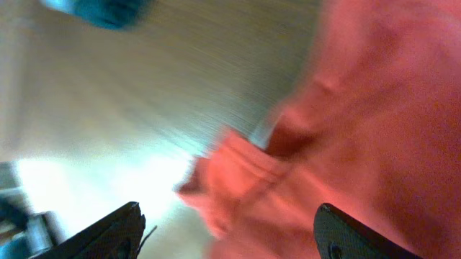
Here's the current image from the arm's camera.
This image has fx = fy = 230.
- does the gripper's pointing line pass within 2 inches of the cloth at [361, 154]
A. Yes
B. No
- B
- Report the depth value at the cloth at [361, 154].
A. 2.7 inches
B. 3.9 inches
C. 5.8 inches
- C
